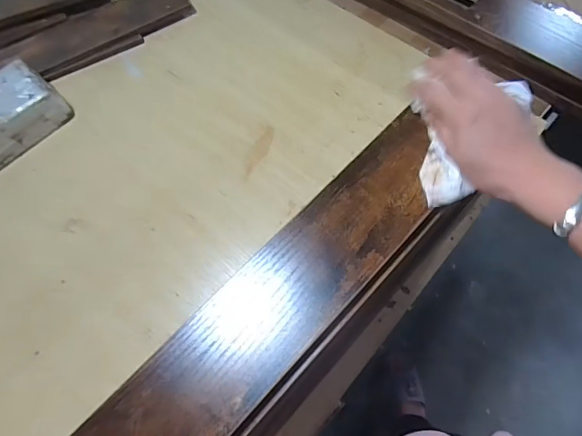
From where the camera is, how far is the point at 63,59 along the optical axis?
2.121 ft

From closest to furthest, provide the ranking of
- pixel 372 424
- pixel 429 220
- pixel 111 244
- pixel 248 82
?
pixel 429 220 < pixel 111 244 < pixel 248 82 < pixel 372 424

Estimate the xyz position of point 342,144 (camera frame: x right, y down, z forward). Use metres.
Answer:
(0.075, -0.107, 0.557)

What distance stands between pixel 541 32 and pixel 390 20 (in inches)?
9.55

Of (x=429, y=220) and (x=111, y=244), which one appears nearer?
(x=429, y=220)

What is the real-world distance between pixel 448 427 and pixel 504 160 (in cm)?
107.4

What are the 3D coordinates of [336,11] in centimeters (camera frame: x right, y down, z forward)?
(7.9, -35.3, 64.4)

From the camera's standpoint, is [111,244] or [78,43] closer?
[111,244]

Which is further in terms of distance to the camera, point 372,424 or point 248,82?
point 372,424

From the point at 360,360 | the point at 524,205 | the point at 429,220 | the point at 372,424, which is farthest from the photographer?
the point at 372,424

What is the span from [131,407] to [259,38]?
55.4 cm

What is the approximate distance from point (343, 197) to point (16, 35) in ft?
2.184

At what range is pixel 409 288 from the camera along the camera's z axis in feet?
1.558

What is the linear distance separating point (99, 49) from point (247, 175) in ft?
1.160

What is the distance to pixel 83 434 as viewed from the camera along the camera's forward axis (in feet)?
1.028

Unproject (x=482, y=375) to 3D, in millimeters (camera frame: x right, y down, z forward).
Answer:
(570, 463, 1181)

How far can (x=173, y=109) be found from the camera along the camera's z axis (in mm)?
611

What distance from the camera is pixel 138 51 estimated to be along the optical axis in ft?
2.172

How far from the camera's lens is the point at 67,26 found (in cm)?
67.0

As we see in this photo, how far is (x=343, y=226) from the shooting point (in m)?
0.347

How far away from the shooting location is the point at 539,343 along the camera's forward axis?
1.174 meters

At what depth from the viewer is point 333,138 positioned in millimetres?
562

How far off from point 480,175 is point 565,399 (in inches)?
45.34
